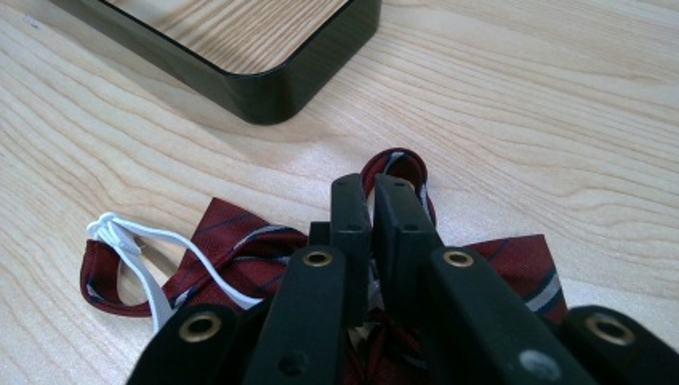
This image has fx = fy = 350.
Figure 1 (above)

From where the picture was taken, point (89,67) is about 179 mm away.
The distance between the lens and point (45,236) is 137 mm.
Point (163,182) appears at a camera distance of 146 mm.
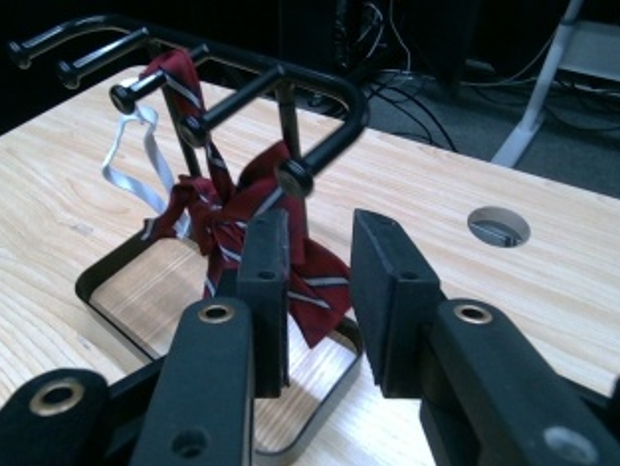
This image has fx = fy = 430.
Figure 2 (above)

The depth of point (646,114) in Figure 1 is 149 mm.
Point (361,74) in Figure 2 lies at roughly 1743 mm from the camera.
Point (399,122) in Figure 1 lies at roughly 153 mm from the camera.
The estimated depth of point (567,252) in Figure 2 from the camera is 351 mm.
